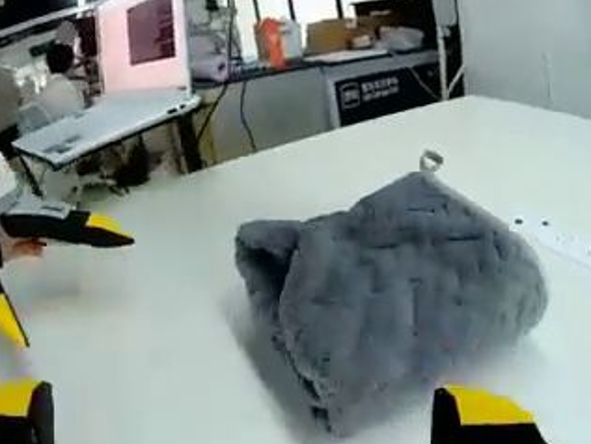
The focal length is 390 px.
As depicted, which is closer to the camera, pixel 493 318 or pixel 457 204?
pixel 493 318

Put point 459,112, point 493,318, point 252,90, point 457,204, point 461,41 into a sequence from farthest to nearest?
point 461,41
point 252,90
point 459,112
point 457,204
point 493,318

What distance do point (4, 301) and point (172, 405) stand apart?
0.150 metres

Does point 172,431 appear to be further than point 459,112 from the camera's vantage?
No

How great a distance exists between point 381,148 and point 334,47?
7.510 ft

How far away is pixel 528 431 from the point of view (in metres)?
0.075

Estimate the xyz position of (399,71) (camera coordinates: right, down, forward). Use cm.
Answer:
(67.5, -92.3, 227.6)

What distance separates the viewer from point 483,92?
233.0cm

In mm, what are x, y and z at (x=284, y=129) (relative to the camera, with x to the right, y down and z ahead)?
(-55, -493, 2067)

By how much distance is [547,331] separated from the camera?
0.843 ft

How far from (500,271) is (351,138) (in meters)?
0.555

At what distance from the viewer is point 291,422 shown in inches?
9.07

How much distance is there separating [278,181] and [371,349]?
0.424m

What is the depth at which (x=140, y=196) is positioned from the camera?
62.6cm

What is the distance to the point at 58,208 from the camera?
0.332 meters

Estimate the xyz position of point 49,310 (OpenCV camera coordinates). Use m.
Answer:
(-0.263, 0.101, 0.358)

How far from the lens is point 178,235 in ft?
1.577

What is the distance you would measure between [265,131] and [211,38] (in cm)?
236.7

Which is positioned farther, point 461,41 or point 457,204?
point 461,41

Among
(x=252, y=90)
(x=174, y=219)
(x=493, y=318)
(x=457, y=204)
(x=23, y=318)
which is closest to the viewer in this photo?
(x=493, y=318)

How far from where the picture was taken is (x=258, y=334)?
309 mm

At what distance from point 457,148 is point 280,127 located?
4.953ft

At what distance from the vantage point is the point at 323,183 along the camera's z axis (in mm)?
571
